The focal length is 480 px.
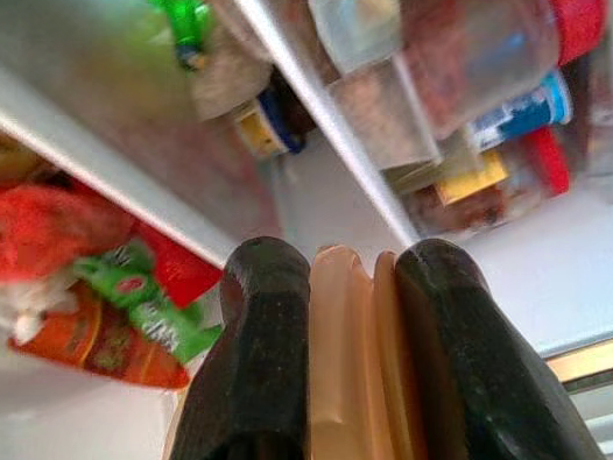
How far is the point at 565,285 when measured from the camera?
0.45 meters

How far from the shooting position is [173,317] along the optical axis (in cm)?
49.9

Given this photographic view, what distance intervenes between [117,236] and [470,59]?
0.35 metres

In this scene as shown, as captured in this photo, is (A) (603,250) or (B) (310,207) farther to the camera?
(B) (310,207)

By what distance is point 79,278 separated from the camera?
0.47 m

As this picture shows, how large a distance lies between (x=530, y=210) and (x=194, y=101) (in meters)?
0.38

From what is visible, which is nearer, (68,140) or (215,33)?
(68,140)

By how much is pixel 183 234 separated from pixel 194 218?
0.03m

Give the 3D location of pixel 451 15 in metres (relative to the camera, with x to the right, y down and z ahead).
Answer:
(0.090, -0.133, 0.290)

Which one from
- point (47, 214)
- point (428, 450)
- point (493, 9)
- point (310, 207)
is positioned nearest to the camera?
point (428, 450)

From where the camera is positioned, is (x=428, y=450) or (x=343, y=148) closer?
(x=428, y=450)

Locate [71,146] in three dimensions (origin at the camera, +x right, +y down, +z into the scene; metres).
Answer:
(-0.152, -0.054, 0.308)

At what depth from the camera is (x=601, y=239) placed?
451 millimetres

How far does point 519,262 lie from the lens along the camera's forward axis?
477 millimetres

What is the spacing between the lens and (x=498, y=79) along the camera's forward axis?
1.009 ft

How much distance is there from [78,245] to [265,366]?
1.382 ft

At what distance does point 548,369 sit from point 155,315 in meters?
0.48

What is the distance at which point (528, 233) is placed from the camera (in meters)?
0.48

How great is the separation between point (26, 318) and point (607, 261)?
556 mm

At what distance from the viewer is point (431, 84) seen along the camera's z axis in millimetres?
302

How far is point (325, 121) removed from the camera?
0.967 ft

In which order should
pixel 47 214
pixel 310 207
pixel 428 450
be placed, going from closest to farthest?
pixel 428 450
pixel 47 214
pixel 310 207

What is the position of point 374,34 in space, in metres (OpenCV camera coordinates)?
(0.036, -0.103, 0.248)
